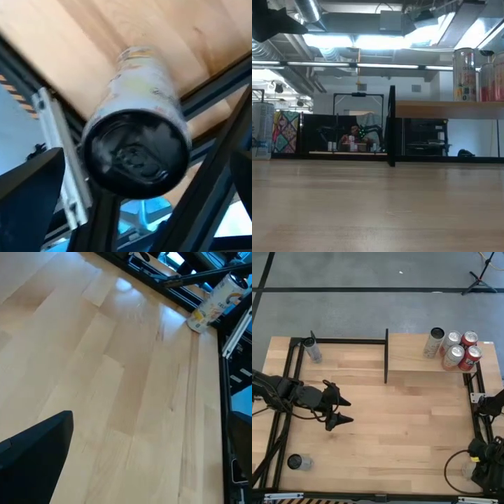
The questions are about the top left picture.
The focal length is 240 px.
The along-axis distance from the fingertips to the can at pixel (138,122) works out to 0.012 meters.
